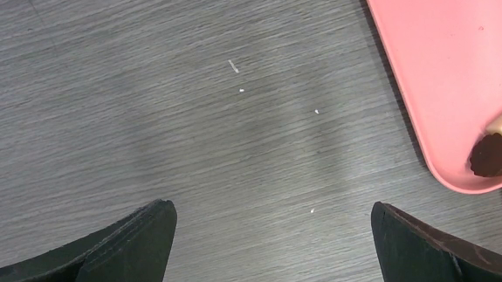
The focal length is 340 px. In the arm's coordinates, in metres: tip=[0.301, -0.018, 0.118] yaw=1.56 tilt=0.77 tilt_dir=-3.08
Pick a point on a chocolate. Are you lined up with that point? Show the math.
Chocolate: pixel (493, 157)
Going straight down, the gripper lands at: (283, 175)
Offset right in the picture ≈ 0.140 m
Offset up in the picture ≈ 0.016 m
Picture right, in the arm's axes = (cos(yaw), sin(yaw)) = (cos(1.56), sin(1.56)) = (0.011, 1.000)
Picture up, in the arm's axes = (-sin(yaw), cos(yaw)) = (-1.000, 0.011)
Move = offset right × picture right + offset up × picture up = 0.140 × (0.011, 1.000) + 0.016 × (-1.000, 0.011) = (-0.014, 0.140) m
New position = tip + move = (0.301, -0.018) + (-0.014, 0.140) = (0.287, 0.122) m
Length of the move = √((-0.014)² + 0.140²) = 0.141 m
Lined up (within 0.02 m)? 0.141 ≥ 0.02, so no
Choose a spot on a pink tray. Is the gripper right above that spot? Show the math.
Pink tray: pixel (466, 22)
Going straight down, the gripper lands at: (283, 175)
Offset right in the picture ≈ 0.122 m
Offset up in the picture ≈ 0.105 m
Picture right, in the arm's axes = (cos(yaw), sin(yaw)) = (cos(1.56), sin(1.56)) = (0.011, 1.000)
Picture up, in the arm's axes = (-sin(yaw), cos(yaw)) = (-1.000, 0.011)
Move = offset right × picture right + offset up × picture up = 0.122 × (0.011, 1.000) + 0.105 × (-1.000, 0.011) = (-0.104, 0.123) m
New position = tip + move = (0.301, -0.018) + (-0.104, 0.123) = (0.197, 0.105) m
Length of the move = √((-0.104)² + 0.123²) = 0.161 m
Lined up (within 0.02 m)? 0.161 ≥ 0.02, so no
